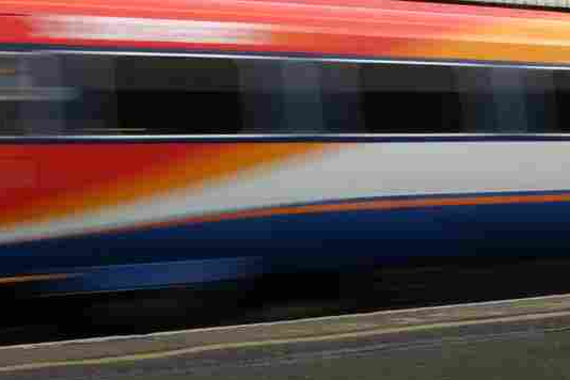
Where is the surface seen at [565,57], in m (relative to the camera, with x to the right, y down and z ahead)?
(2.61, -1.24, 9.90)

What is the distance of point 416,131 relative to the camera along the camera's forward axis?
9106 millimetres

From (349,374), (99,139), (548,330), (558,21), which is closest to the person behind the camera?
(349,374)

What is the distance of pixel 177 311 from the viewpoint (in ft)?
27.5

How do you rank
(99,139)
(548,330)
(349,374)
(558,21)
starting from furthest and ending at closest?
(558,21) → (99,139) → (548,330) → (349,374)

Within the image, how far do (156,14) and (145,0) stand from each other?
0.14 m

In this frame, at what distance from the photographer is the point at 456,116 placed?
9.29 metres

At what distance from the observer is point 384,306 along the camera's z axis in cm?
976

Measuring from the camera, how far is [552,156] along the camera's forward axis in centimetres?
971

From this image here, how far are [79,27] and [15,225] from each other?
1.58 m

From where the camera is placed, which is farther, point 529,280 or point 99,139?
point 529,280

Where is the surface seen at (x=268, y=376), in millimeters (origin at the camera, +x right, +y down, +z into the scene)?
(-85, 973, 5646)

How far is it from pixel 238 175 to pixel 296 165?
51 centimetres

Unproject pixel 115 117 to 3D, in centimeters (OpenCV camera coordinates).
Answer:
(-126, -54, 817)

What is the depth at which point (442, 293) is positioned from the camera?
10.4 m

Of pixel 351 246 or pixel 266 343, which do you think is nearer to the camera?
pixel 266 343

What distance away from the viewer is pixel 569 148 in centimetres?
978

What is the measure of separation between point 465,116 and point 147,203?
9.67ft

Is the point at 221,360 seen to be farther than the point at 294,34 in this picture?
No

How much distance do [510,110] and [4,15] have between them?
4341 mm

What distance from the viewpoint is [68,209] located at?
796cm

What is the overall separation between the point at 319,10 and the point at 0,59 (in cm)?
266

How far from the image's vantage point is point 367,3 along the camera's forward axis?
30.9 feet
